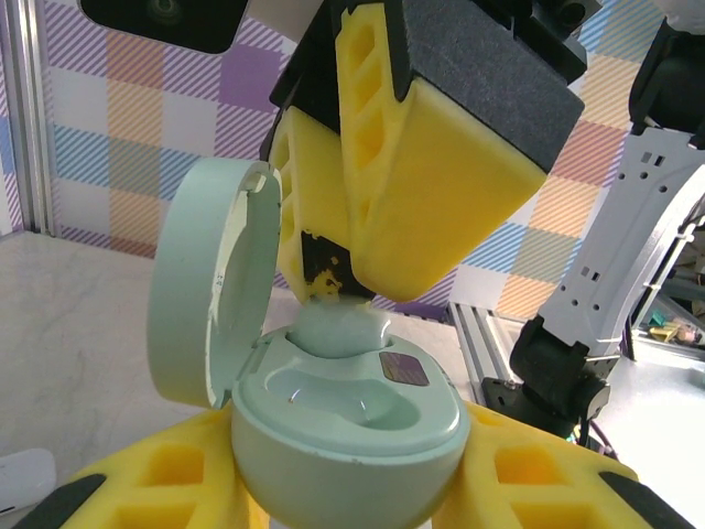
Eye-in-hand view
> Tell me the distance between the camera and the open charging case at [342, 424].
I'd say 6.1 centimetres.
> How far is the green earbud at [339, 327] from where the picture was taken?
It's 9.1 centimetres away.
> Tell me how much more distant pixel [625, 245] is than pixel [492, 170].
The gap is 28.1 centimetres.
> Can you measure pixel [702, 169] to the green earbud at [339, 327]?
Looks like 36.8 centimetres.
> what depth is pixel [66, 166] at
72.3 centimetres from the camera.
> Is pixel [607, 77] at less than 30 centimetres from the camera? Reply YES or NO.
NO.
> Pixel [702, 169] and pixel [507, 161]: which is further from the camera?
My answer is pixel [702, 169].
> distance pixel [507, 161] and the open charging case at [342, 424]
About 5.5 centimetres.
